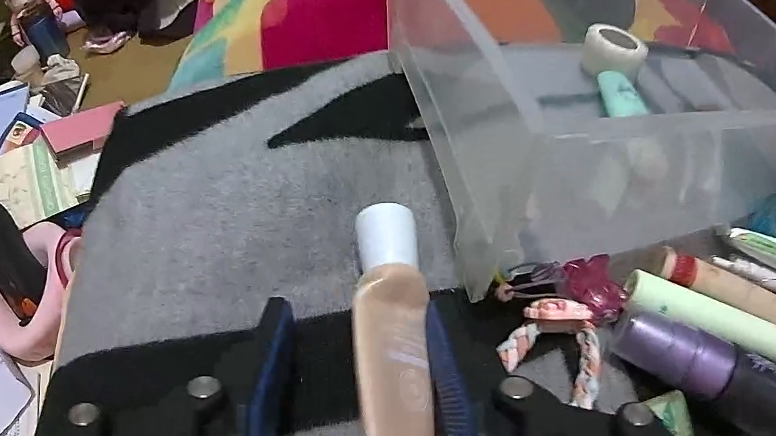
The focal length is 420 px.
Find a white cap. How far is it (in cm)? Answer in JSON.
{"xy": [385, 229], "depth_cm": 13.2}
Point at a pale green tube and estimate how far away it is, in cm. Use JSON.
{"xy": [648, 293], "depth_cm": 11.5}
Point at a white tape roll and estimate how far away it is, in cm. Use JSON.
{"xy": [610, 47], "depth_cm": 19.2}
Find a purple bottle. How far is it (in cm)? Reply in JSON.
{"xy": [666, 351], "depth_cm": 9.8}
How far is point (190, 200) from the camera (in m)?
0.16
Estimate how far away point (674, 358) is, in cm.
9.6
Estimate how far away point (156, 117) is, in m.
0.20
